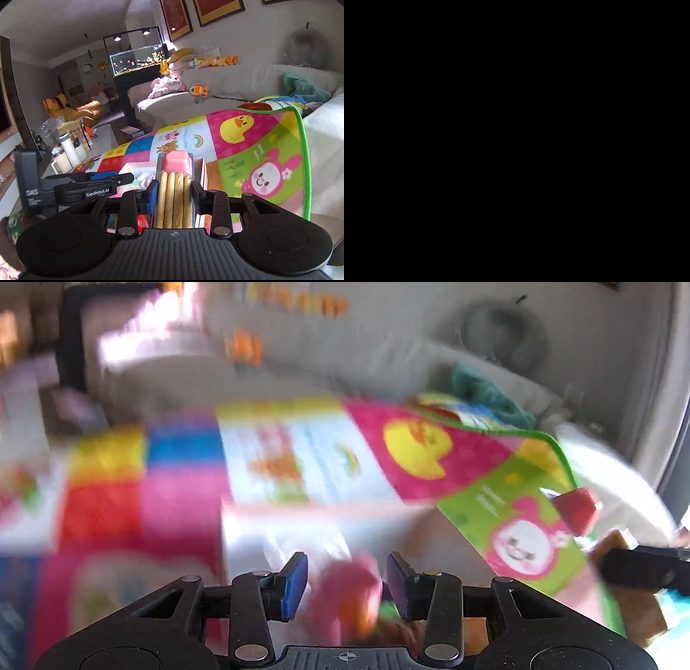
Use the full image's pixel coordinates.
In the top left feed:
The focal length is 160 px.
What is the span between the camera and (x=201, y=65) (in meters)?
1.554

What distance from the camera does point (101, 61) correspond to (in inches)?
177.98

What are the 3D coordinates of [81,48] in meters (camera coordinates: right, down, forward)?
(-2.790, -2.866, 3.853)

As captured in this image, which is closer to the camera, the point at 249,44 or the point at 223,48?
the point at 249,44

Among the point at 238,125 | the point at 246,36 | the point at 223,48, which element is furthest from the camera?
the point at 223,48

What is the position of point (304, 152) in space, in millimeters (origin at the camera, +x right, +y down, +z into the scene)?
(236, 20, 217)

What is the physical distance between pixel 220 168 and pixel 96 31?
15.414ft

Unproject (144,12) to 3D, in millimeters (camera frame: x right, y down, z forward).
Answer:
(-595, -2729, 2627)

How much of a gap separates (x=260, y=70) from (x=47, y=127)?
151.2cm

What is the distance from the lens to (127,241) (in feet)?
0.154

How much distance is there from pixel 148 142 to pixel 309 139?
476mm

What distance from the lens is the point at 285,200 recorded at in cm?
20.9

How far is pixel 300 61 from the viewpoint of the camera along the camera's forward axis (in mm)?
646

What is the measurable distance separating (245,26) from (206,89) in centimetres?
70.9

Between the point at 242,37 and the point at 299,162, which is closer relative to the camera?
the point at 299,162

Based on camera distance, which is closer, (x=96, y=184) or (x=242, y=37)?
(x=96, y=184)

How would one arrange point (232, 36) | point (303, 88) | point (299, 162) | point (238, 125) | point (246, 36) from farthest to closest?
point (232, 36) > point (246, 36) > point (303, 88) > point (238, 125) > point (299, 162)

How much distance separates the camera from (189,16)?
1.581 metres

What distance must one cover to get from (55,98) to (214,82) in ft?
7.707

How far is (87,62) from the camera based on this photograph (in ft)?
14.208

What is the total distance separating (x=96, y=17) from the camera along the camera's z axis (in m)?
2.602

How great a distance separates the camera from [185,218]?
0.111 m

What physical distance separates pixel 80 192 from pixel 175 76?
205.2cm
